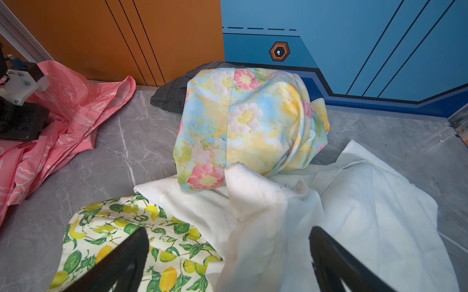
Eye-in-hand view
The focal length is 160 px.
Query: Must the end effector translate rightward to align with the white cloth at (407, 248)?
(A) No
(B) Yes
Result: B
Query: What distance along the pointing axis separates the jaws from the white cloth at (407, 248)?
(A) 6.6 cm
(B) 14.1 cm
Result: A
Query: Estimate how far the lemon-print cloth at (103, 223) sits to the left or right of the gripper tips.
(A) 16.5 cm right
(B) 16.5 cm left
Result: B
